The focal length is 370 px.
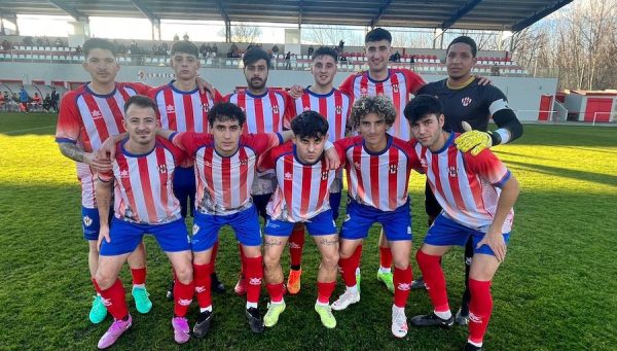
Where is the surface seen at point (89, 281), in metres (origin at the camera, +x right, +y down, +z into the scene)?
(-2.01, 0.98, 3.38)

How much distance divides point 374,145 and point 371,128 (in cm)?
17

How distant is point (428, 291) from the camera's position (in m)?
3.18

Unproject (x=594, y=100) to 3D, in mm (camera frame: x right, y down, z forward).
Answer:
(20900, -5478, 26781)

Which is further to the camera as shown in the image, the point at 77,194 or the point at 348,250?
the point at 77,194

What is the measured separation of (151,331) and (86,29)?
31.3m

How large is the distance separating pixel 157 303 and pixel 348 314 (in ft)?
5.28

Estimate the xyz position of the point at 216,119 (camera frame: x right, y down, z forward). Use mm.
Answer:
(-678, -409, 2703)

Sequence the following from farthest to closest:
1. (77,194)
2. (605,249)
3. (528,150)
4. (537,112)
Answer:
(537,112) > (528,150) > (77,194) > (605,249)

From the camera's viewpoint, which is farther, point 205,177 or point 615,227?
point 615,227

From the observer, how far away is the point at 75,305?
2996 mm

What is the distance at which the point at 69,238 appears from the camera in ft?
14.1

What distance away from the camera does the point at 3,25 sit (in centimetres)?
2853

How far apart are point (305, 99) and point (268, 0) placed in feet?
79.5

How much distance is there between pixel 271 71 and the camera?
2352cm

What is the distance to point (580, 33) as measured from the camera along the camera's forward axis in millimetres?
39688

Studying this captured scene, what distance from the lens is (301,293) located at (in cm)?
333

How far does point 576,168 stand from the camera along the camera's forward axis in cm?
909

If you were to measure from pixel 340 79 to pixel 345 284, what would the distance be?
812 inches

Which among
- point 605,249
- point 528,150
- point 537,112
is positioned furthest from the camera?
point 537,112

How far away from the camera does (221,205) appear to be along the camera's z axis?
2904 mm

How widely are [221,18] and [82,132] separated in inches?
1081
